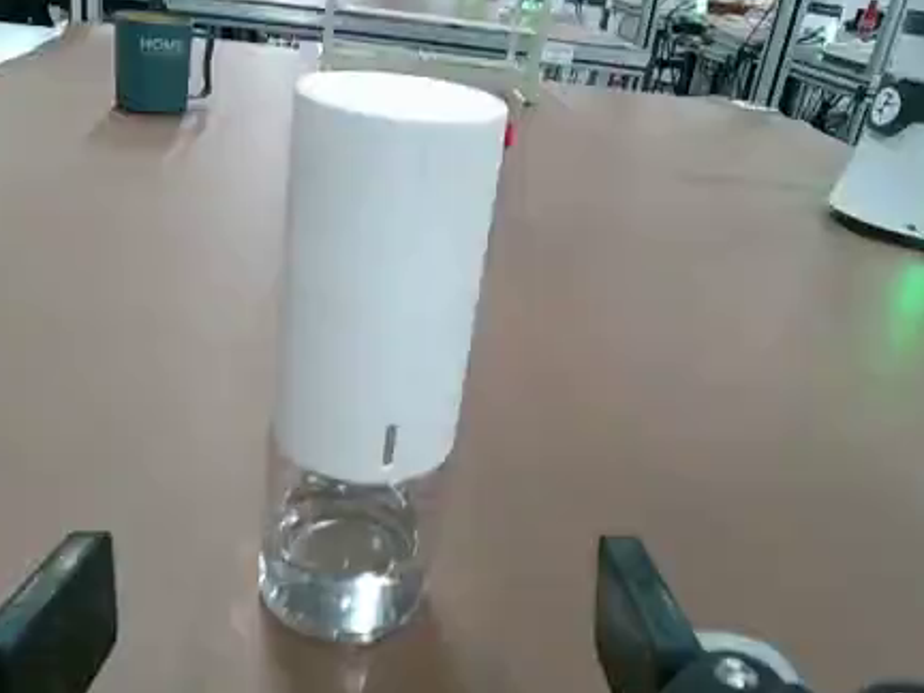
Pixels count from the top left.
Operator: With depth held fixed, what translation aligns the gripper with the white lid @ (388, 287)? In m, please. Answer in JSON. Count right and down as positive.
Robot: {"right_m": 0.002, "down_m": -0.037}
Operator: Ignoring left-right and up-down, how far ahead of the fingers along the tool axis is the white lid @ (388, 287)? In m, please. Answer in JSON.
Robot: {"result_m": 0.083}
